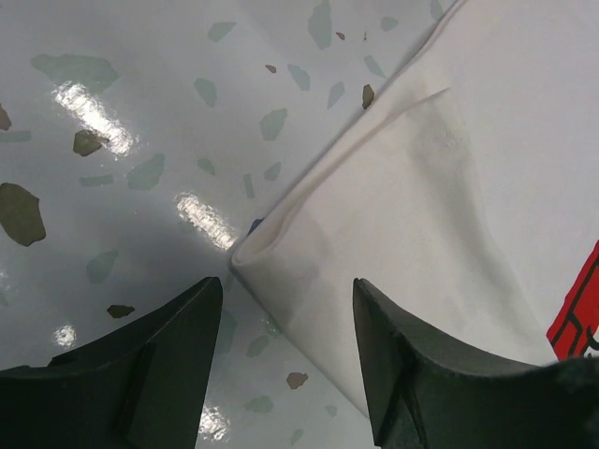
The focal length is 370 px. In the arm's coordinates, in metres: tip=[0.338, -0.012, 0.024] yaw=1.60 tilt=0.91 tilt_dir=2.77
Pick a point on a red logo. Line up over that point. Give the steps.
Red logo: at (571, 334)
Where the gripper would land: (270, 281)
Error right in the image ≈ 0.253 m
Error up in the image ≈ -0.062 m
Image right, in the arm's axes = (cos(yaw), sin(yaw)) = (cos(1.60), sin(1.60)) = (-0.029, 1.000)
Image up, in the arm's axes = (-sin(yaw), cos(yaw)) = (-1.000, -0.029)
Move = error right * image right + error up * image up = 0.253 * (-0.029, 1.000) + (-0.062) * (-1.000, -0.029) = (0.055, 0.255) m
New position = tip + move = (0.338, -0.012) + (0.055, 0.255) = (0.393, 0.243) m
Distance to move = sqrt(0.055^2 + 0.255^2) = 0.261 m
Lined up already (within 0.02 m)? 0.261 >= 0.02, so no
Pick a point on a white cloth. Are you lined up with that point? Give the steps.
White cloth: at (483, 259)
Where the gripper would land: (270, 281)
Error right in the image ≈ 0.144 m
Error up in the image ≈ 0.002 m
Image right, in the arm's axes = (cos(yaw), sin(yaw)) = (cos(1.60), sin(1.60)) = (-0.029, 1.000)
Image up, in the arm's axes = (-sin(yaw), cos(yaw)) = (-1.000, -0.029)
Move = error right * image right + error up * image up = 0.144 * (-0.029, 1.000) + 0.002 * (-1.000, -0.029) = (-0.006, 0.144) m
New position = tip + move = (0.338, -0.012) + (-0.006, 0.144) = (0.332, 0.132) m
Distance to move = sqrt((-0.006)^2 + 0.144^2) = 0.144 m
Lined up (within 0.02 m)? 0.144 >= 0.02, so no
